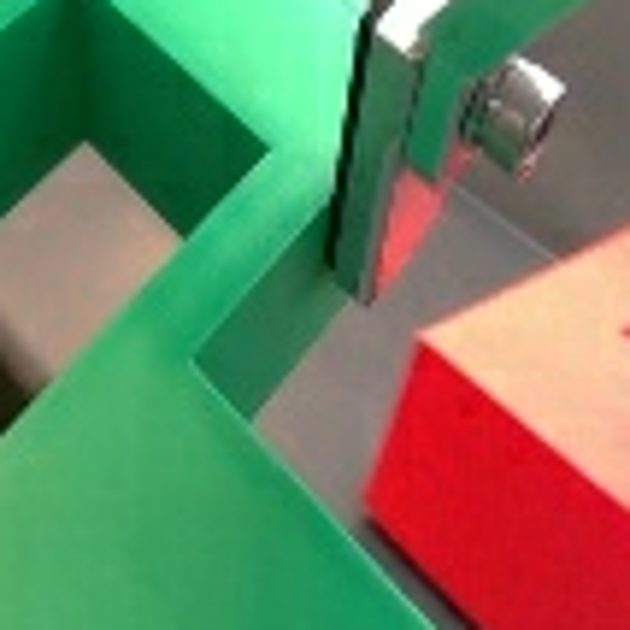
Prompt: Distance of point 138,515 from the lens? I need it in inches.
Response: It's about 3.8 in away.

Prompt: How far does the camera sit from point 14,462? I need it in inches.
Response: I'd estimate 3.8 in.

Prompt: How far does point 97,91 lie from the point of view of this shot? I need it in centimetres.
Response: That's 14.5 cm.

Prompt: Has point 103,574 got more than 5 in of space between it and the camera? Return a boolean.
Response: false

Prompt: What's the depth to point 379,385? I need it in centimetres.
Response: Its depth is about 37.6 cm.

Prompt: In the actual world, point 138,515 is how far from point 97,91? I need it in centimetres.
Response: Approximately 6.7 cm.

